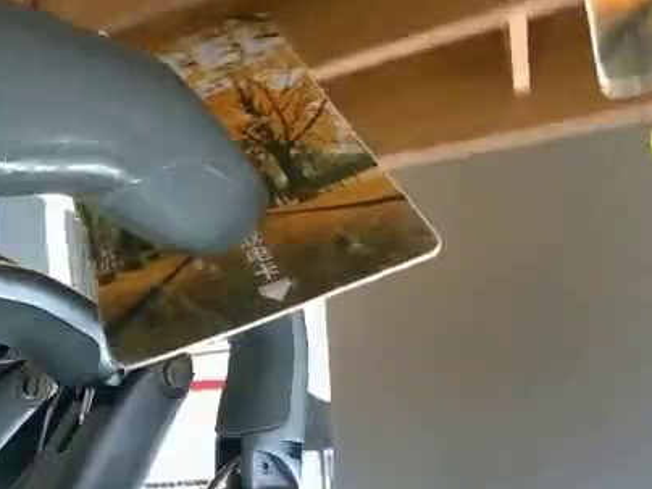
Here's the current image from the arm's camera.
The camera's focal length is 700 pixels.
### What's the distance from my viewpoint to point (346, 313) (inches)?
around 12.1 in

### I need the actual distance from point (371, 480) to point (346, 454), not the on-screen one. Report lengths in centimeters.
around 1.4 cm

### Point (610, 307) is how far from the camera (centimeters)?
around 28.4 cm

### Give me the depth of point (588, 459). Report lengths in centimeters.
around 26.0 cm

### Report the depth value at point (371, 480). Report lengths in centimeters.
around 27.2 cm

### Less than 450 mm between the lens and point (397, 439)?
yes

